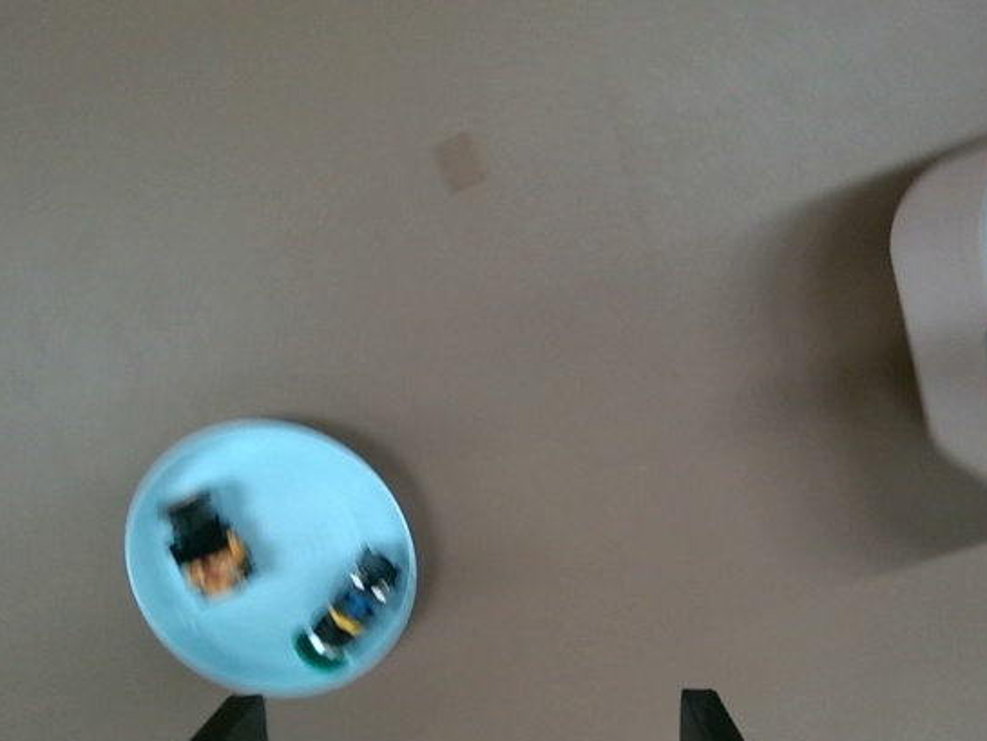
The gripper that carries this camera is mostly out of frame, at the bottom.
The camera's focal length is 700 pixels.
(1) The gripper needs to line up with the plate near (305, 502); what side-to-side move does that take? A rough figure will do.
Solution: Estimate: 130 mm left.
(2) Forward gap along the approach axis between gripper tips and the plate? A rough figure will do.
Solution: 290 mm.
